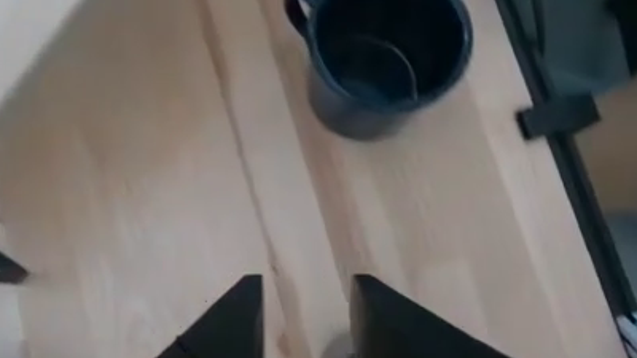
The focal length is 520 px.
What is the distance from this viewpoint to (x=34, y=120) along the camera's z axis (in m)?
0.382

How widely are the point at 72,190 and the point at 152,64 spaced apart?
11.6 centimetres

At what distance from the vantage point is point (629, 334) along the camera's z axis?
0.383m

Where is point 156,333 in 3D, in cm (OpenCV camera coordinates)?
(-11.7, 11.2, 35.7)

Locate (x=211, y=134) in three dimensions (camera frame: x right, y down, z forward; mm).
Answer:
(-83, -34, 394)

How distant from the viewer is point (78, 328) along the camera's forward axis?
1.155 ft

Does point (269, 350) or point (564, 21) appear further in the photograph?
point (564, 21)

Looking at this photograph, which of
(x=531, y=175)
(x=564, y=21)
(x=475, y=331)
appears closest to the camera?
(x=475, y=331)

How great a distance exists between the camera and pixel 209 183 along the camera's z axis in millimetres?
385

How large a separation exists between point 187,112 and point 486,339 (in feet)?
0.919

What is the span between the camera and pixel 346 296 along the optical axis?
0.376 meters

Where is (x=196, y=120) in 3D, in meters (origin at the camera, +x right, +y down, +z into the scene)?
(-0.095, -0.045, 0.395)

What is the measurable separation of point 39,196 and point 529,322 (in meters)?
0.376

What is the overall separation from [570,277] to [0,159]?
17.28 inches

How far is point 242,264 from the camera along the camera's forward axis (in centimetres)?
37.4

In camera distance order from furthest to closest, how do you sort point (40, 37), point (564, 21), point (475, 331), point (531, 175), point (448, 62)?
point (564, 21)
point (531, 175)
point (475, 331)
point (448, 62)
point (40, 37)

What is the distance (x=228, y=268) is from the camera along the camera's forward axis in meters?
0.372

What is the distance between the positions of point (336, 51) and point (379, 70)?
0.038 metres

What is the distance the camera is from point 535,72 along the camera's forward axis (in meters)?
0.432

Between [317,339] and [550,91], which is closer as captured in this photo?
[317,339]

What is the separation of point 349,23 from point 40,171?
0.847ft

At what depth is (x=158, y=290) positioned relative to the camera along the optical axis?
1.193 feet

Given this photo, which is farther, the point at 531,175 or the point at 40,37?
the point at 531,175
